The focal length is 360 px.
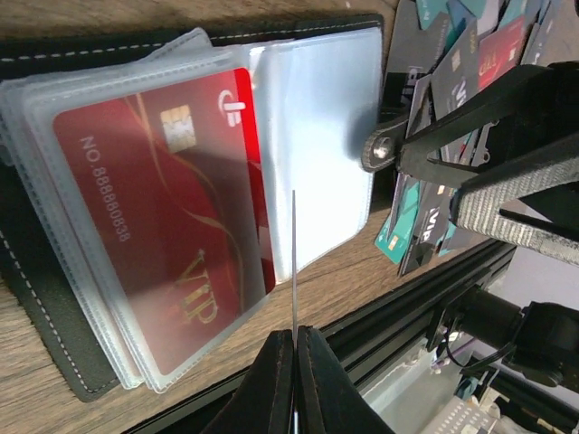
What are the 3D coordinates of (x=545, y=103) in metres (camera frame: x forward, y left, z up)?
(0.166, -0.119, 0.055)

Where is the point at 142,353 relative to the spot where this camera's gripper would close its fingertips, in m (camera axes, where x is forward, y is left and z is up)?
(0.011, 0.046, -0.006)

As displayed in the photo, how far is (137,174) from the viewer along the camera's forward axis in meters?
0.09

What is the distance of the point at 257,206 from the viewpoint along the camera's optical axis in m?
0.12

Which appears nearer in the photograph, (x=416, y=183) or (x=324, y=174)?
(x=324, y=174)

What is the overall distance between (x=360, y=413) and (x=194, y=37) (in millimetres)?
93

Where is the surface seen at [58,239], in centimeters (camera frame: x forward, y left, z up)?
(8.2, 5.5, -0.4)

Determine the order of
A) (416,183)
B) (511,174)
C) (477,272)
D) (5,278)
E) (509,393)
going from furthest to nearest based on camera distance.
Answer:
(509,393) → (477,272) → (416,183) → (511,174) → (5,278)

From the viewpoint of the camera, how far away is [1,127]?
0.07 meters

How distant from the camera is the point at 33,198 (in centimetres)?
7.7

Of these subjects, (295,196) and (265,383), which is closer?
(265,383)

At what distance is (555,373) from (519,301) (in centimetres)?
38.5

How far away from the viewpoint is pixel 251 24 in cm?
11.1

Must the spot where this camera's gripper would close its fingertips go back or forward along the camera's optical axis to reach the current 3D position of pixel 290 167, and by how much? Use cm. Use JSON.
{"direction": "forward", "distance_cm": 3.9}

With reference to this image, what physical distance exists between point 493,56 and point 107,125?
279 mm

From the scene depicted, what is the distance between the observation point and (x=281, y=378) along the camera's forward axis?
0.223 feet

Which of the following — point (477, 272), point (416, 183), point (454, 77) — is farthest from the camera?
point (477, 272)

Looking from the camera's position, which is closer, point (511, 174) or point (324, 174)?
point (511, 174)

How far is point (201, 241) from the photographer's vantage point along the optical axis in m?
0.11

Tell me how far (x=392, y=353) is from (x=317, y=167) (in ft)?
0.88

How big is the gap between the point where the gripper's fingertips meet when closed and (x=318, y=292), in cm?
11.2

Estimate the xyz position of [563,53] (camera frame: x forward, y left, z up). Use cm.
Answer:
(41.5, -32.0, 19.7)

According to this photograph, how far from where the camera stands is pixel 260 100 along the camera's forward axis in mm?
112

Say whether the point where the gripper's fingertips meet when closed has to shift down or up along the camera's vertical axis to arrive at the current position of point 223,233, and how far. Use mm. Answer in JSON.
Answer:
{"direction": "up", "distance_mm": 30}

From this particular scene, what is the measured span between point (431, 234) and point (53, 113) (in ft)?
0.93

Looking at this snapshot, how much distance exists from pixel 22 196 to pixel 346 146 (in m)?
0.12

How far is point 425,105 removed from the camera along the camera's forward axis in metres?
0.21
